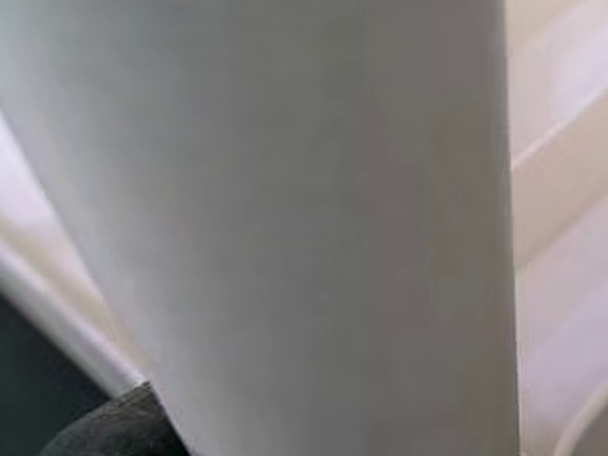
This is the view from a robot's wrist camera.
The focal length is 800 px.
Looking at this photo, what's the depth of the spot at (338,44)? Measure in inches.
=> I'd estimate 2.0 inches.
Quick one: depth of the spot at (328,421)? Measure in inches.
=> About 2.5 inches.
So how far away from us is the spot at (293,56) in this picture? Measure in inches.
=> 2.0 inches or so.
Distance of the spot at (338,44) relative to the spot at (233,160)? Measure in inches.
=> That's roughly 0.4 inches.
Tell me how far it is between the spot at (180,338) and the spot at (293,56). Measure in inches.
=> 0.9 inches or so.
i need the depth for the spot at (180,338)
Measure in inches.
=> Looks like 2.4 inches.
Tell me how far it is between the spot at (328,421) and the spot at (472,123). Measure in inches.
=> It comes to 1.0 inches.
